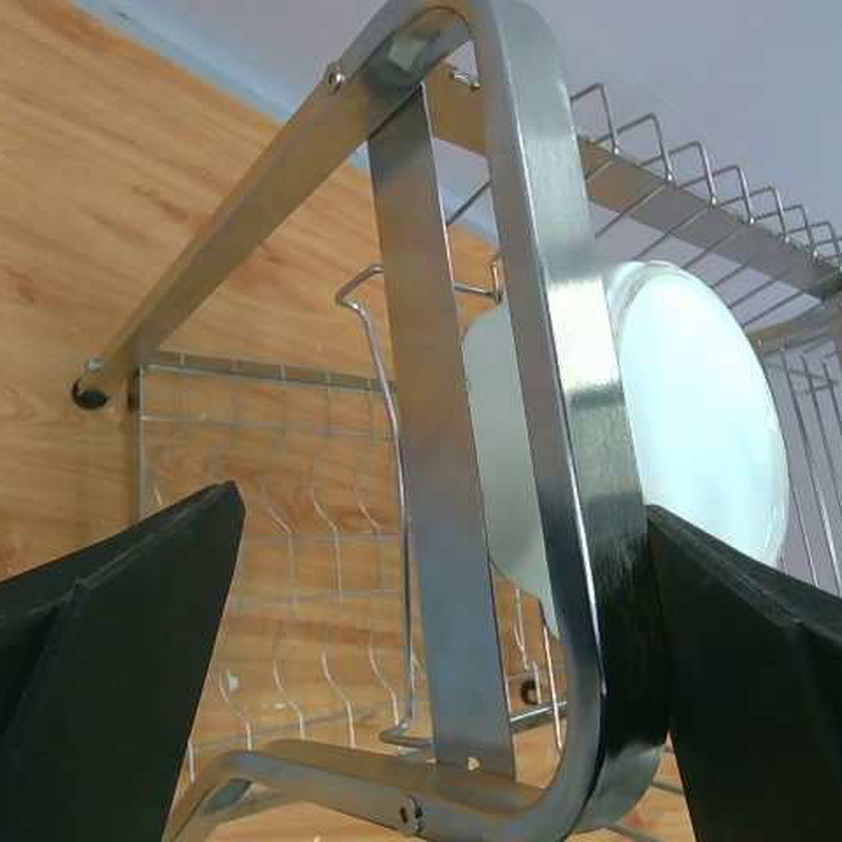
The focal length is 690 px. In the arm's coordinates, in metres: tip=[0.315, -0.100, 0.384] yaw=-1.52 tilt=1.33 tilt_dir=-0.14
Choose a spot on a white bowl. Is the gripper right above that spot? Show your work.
White bowl: pixel (709, 442)
Going straight down, the gripper lands at: (433, 512)
Error right in the image ≈ 0.104 m
Error up in the image ≈ 0.042 m
Image right, in the arm's axes = (cos(yaw), sin(yaw)) = (cos(-1.52), sin(-1.52)) = (0.051, -0.999)
Image up, in the arm's axes = (-sin(yaw), cos(yaw)) = (0.999, 0.051)
Move = error right * image right + error up * image up = 0.104 * (0.051, -0.999) + 0.042 * (0.999, 0.051) = (0.047, -0.102) m
Target = tip + move = (0.315, -0.100) + (0.047, -0.102) = (0.362, -0.202) m
Length of the move = sqrt(0.047^2 + (-0.102)^2) = 0.112 m
Lined up (within 0.02 m)? 0.112 >= 0.02, so no
